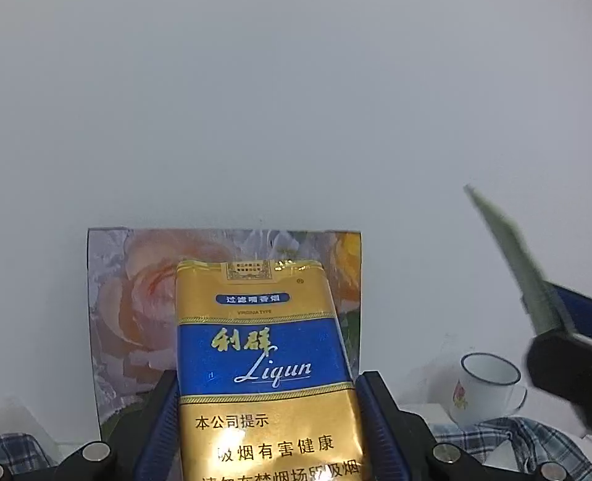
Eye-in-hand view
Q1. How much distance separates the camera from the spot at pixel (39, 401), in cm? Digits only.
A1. 36.4

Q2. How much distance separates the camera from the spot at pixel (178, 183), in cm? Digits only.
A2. 39.1

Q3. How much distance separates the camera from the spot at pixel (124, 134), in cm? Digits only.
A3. 36.0

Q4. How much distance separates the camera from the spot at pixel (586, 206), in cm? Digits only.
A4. 72.8

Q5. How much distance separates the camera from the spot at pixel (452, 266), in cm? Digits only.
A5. 57.0

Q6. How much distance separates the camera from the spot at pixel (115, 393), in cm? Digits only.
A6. 33.2

